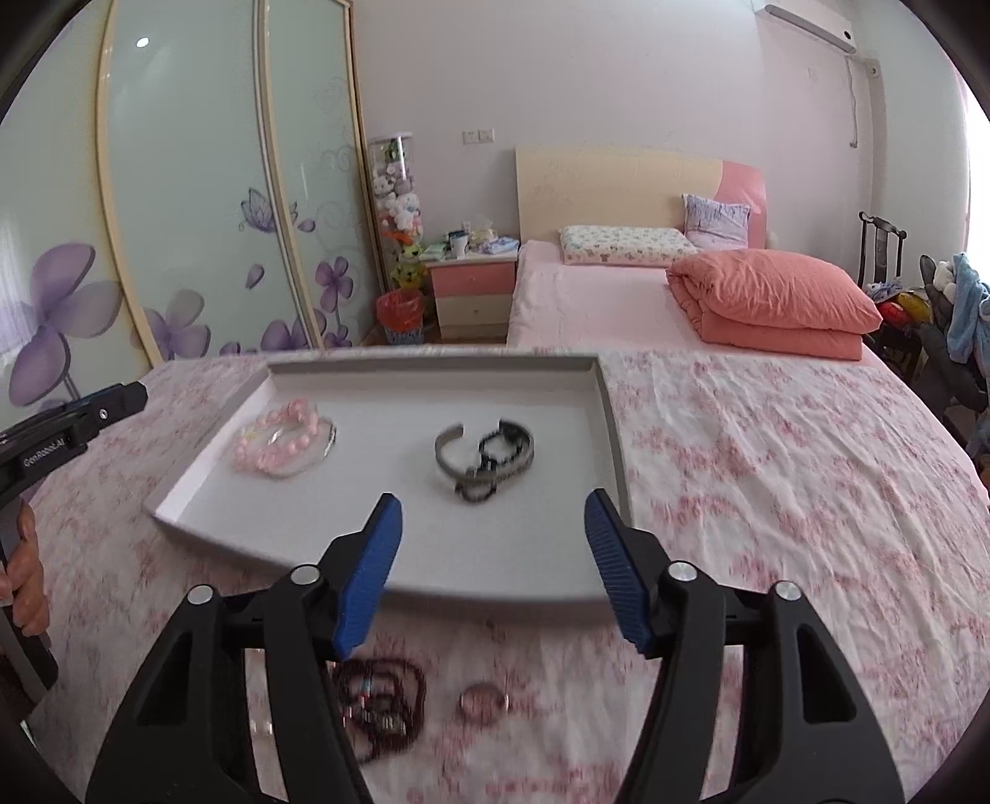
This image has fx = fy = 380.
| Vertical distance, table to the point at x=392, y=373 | 1.9 centimetres. |
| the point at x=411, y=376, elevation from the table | 1.6 centimetres. |
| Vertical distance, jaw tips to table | 8.1 centimetres. |
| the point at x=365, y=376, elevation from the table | 1.7 centimetres. |
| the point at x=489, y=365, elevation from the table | 2.5 centimetres. |
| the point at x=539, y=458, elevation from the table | 0.0 centimetres. |
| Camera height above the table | 18.5 centimetres. |
